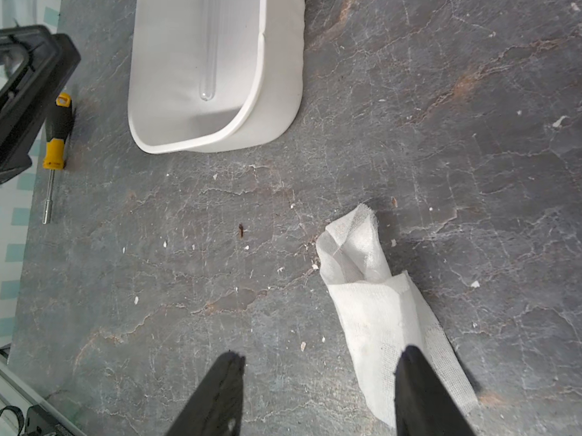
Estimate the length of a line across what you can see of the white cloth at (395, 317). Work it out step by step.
Real size ≈ 5.4 cm
Edge pixels: (346, 342), (426, 302)
Size in pixels = √((426 - 346)² + (342 - 302)²) = 89 px
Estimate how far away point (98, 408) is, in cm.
40.9
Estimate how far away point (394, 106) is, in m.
0.251
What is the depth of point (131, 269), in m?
0.407
